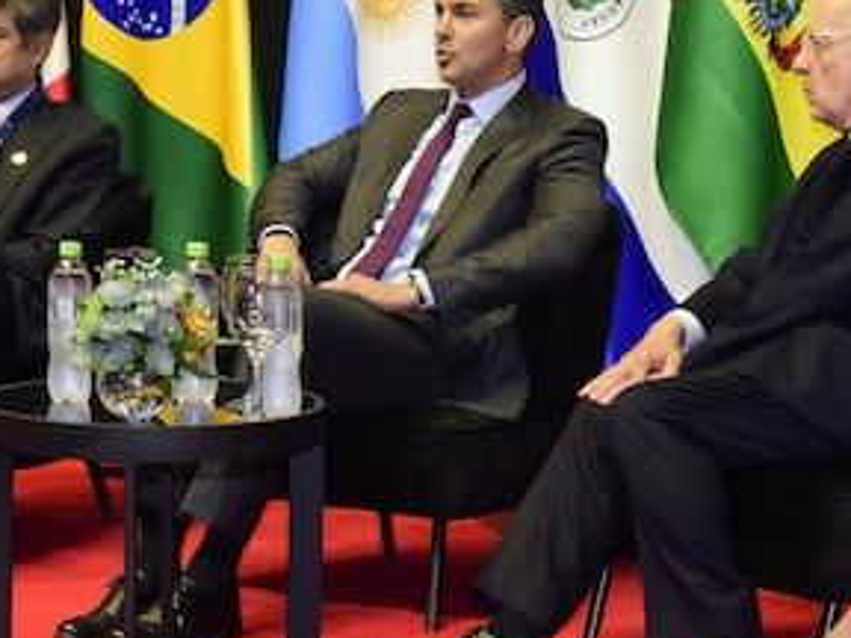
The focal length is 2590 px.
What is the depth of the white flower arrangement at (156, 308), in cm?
368.6
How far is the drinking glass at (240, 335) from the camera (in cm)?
389.8
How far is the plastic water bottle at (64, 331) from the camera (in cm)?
391.1
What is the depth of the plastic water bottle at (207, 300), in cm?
377.5
